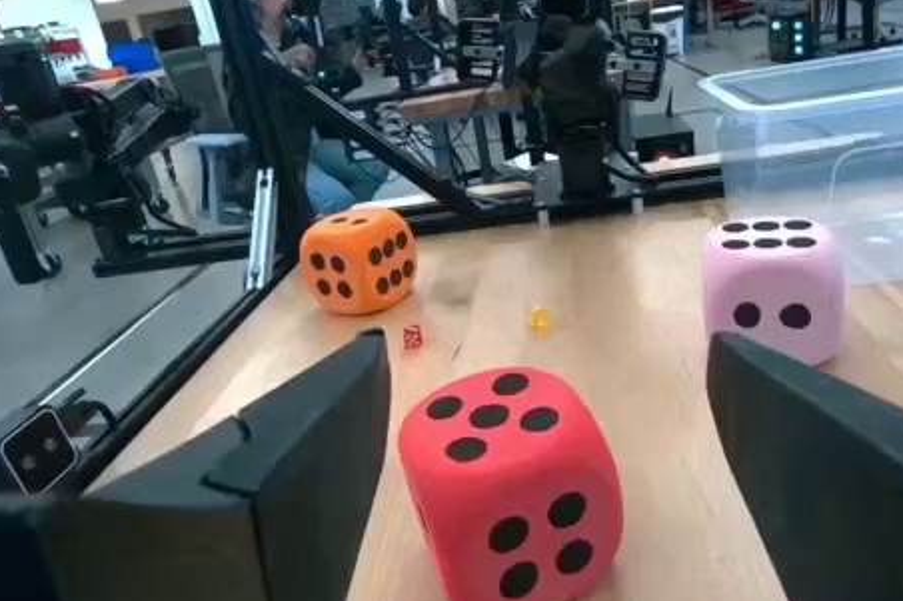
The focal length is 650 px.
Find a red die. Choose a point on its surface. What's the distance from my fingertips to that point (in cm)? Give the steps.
Where the fingertips would meet: pixel (558, 359), depth: about 10.9 cm
Red die: pixel (502, 444), depth: about 26.2 cm
Forward = object depth - fingertip depth = 26.2 - 10.9 = 15.3 cm
Right of the fingertips: about -0.8 cm
Down from the fingertips: about 6.0 cm
Straight-line distance = sqrt(forward^2 + right^2 + down^2) = sqrt(15.3^2 + (-0.8)^2 + 6.0^2) = 16.5 cm
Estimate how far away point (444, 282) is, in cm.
63.7
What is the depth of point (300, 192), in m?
0.785
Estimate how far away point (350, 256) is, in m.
0.566
